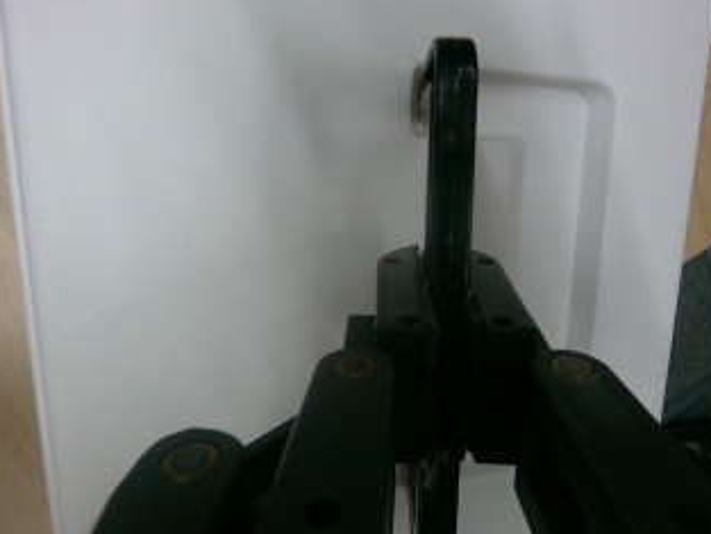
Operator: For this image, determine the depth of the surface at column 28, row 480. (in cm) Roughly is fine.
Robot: That's 27 centimeters.
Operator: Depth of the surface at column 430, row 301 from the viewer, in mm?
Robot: I'd say 89 millimeters.
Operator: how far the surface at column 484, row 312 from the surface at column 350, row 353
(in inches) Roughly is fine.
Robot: That's roughly 1 inch.
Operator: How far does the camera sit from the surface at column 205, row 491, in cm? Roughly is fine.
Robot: Looks like 6 centimeters.
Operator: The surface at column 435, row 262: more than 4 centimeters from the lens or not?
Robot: Yes
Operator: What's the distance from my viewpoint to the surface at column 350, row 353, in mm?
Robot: Approximately 77 millimeters.
